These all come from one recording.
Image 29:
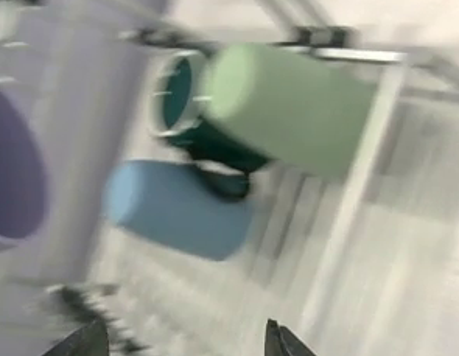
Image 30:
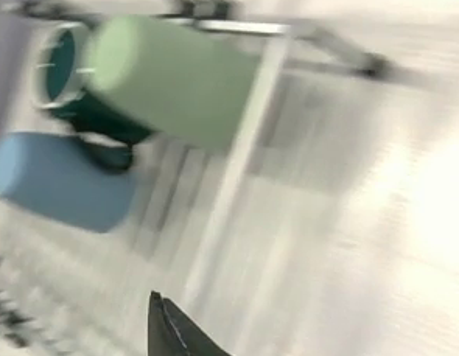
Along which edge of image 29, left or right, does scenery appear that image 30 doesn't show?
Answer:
Left.
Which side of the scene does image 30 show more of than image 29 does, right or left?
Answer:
Right.
